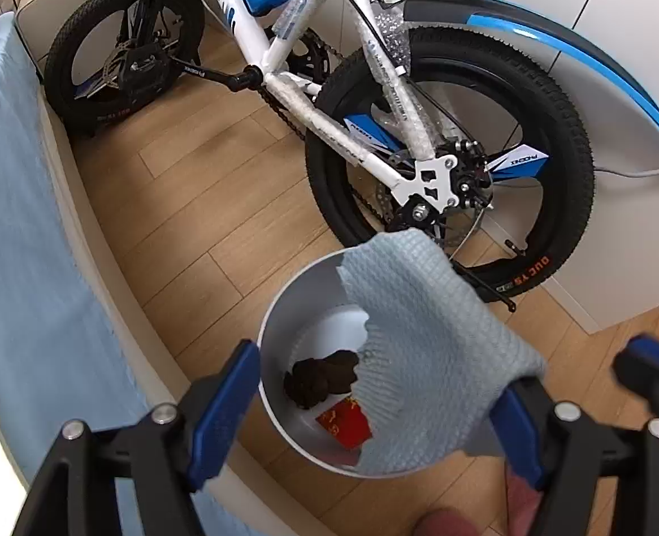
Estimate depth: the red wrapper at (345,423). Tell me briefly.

Approximately 47.7 centimetres.

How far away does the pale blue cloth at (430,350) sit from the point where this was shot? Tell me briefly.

Its depth is about 12.4 centimetres.

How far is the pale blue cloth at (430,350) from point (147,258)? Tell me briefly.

Roughly 66.3 centimetres in a straight line.

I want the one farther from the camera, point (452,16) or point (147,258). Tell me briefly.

My answer is point (147,258).

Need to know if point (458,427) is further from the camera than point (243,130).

No

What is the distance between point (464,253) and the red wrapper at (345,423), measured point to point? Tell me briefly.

Estimated: 39.0 centimetres.

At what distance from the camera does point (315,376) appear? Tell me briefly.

About 51.4 centimetres from the camera.

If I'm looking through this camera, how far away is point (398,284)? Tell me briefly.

Looks like 13.6 centimetres.

